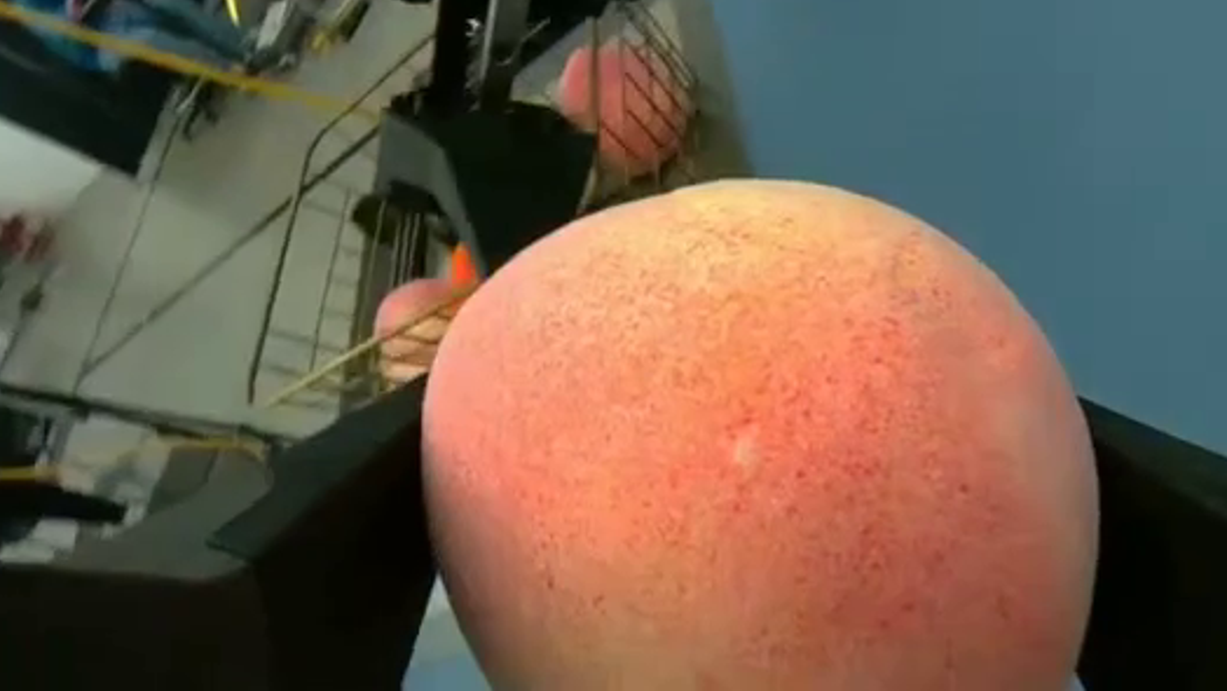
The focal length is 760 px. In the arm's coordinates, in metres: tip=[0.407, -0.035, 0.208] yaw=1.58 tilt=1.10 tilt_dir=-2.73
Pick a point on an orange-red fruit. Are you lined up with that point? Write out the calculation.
Orange-red fruit: at (762, 476)
Going straight down, the gripper lands at: (720, 409)
Error right in the picture ≈ 0.023 m
Error up in the picture ≈ -0.024 m
Picture right, in the arm's axes = (cos(yaw), sin(yaw)) = (cos(1.58), sin(1.58)) = (-0.009, 1.000)
Picture up, in the arm's axes = (-sin(yaw), cos(yaw)) = (-1.000, -0.009)
Move = error right × picture right + error up × picture up = 0.023 × (-0.009, 1.000) + (-0.024) × (-1.000, -0.009) = (0.024, 0.023) m
Goal = tip + move = (0.407, -0.035) + (0.024, 0.023) = (0.431, -0.012) m
Length of the move = √(0.024² + 0.023²) = 0.033 m
Lined up (within 0.02 m)? 0.033 ≥ 0.02, so no
